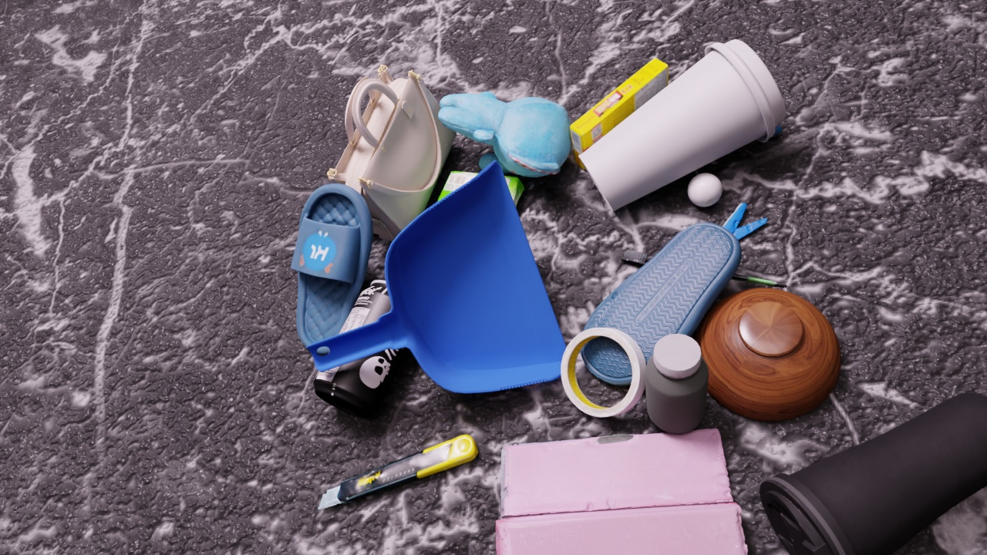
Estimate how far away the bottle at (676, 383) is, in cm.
70.0
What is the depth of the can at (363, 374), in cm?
82.3
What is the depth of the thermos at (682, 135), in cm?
85.0
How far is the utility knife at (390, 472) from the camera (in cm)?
77.1
